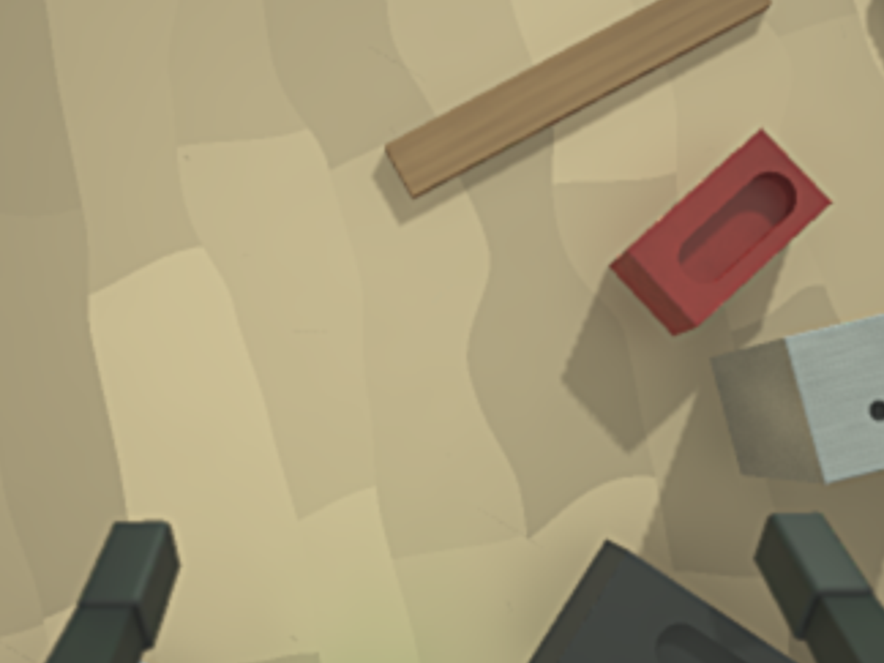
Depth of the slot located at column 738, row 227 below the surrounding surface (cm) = 0.8
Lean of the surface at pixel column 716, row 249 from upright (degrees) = 89
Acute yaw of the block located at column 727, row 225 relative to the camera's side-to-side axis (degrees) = 42
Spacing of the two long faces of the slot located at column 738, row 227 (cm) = 2.0
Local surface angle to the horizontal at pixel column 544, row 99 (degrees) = 0
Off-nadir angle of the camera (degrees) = 9
